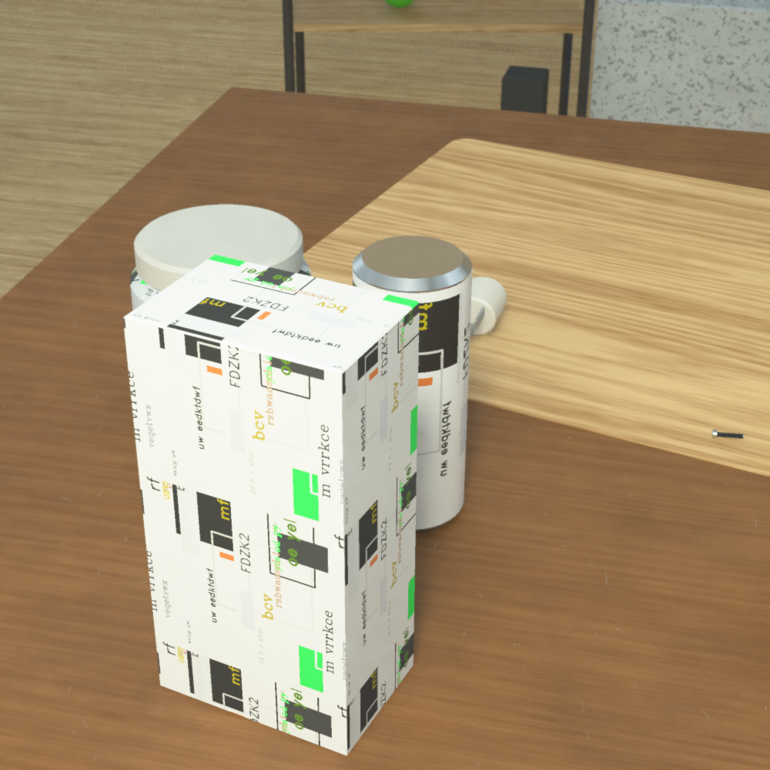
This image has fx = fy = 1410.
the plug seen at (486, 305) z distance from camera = 32.6 in
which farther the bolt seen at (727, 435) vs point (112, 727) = the bolt seen at (727, 435)
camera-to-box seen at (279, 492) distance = 19.6 in
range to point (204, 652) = 21.9 in
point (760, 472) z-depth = 28.2 in
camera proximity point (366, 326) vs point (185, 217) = point (366, 326)
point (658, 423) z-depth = 29.8 in
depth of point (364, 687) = 21.5 in
